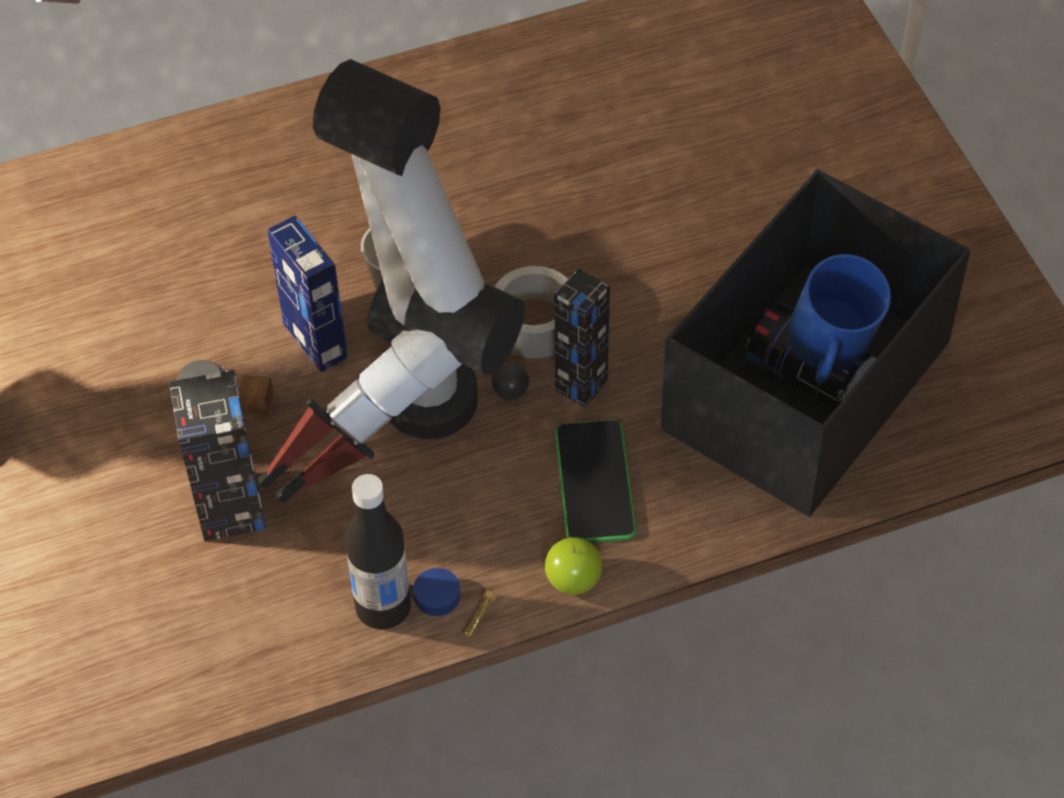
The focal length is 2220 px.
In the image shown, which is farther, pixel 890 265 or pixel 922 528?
pixel 922 528

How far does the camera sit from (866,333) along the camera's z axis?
2372 mm

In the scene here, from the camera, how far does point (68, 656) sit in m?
2.36

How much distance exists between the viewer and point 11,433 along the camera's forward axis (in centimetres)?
252.6

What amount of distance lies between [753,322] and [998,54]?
1.48 m

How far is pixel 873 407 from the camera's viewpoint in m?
2.44

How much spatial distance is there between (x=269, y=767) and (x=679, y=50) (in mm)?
1133

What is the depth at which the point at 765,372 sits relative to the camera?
2557mm

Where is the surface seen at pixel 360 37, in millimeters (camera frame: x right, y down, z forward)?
(-302, -637, 3911)

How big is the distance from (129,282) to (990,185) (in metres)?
1.64

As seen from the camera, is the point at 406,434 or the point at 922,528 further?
the point at 922,528

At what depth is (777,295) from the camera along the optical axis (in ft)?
8.58

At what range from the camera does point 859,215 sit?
8.264ft

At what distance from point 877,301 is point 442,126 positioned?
659mm

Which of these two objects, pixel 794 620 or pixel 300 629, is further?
pixel 794 620

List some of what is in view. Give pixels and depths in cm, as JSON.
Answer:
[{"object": "ball", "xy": [510, 381], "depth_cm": 251.0}, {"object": "box", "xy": [582, 337], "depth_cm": 243.2}]

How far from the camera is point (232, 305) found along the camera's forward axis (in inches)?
103.51

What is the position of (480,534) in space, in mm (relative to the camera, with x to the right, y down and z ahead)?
(-57, 148, 2438)
